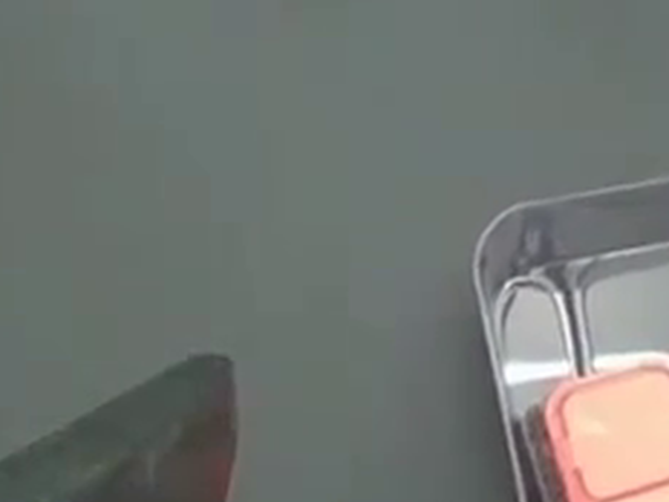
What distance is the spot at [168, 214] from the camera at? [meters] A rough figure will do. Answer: About 0.42 meters
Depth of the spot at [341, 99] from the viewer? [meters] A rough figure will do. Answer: About 0.42 meters
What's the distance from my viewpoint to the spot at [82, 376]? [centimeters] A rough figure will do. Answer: About 41 centimeters
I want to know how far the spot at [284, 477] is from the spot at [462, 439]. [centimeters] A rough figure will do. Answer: About 7 centimeters
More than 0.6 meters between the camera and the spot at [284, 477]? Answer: No
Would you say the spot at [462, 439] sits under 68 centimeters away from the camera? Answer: Yes
